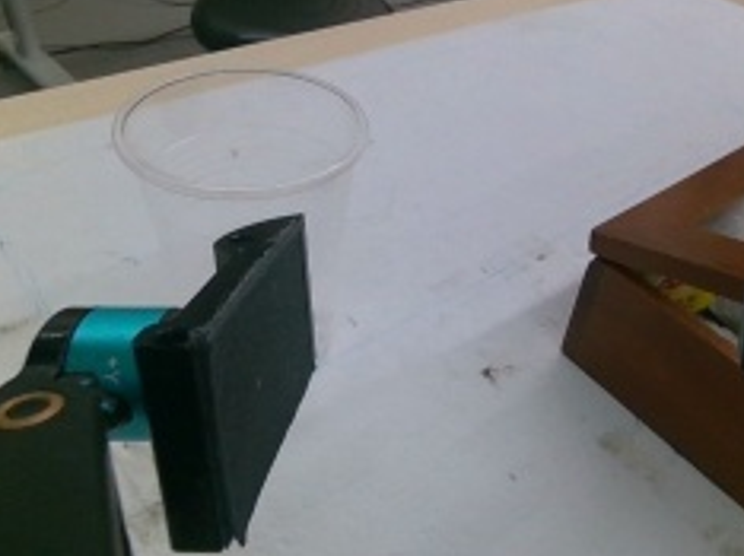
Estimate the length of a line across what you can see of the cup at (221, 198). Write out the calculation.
True span ≈ 5.7 cm
Edge pixels: (140, 184), (340, 219)
Span in pixels = √((340 − 140)² + (219 − 184)²) = 203 px
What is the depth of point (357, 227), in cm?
31.9
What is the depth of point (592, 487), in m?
0.23
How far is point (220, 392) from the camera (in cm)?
7.5
